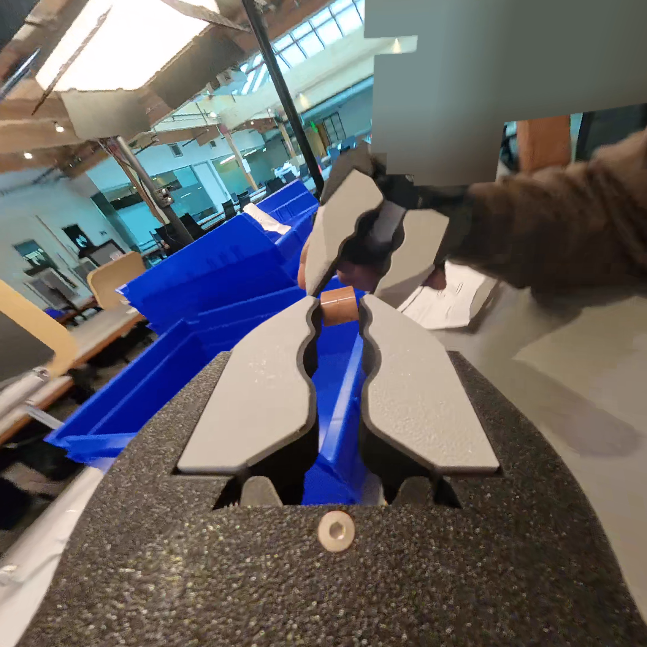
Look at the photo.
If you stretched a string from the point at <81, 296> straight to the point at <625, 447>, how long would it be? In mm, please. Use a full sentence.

As the crow flies, the point at <81, 296> to the point at <625, 447> is 4526 millimeters.

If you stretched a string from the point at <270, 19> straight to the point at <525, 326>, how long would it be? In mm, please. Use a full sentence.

As the crow flies, the point at <270, 19> to the point at <525, 326> is 6657 millimeters.

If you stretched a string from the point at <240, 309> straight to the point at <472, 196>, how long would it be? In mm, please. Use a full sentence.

As the crow flies, the point at <240, 309> to the point at <472, 196> is 316 millimeters.

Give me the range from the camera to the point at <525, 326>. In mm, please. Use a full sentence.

Looking through the camera, the point at <525, 326> is about 341 millimeters away.

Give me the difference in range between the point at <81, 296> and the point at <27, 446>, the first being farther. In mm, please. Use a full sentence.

The camera's distance to the point at <81, 296> is greater than its distance to the point at <27, 446> by 2336 millimeters.

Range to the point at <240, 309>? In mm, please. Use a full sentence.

The image puts the point at <240, 309> at a depth of 425 millimeters.

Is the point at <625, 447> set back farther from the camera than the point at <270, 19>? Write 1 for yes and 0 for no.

0

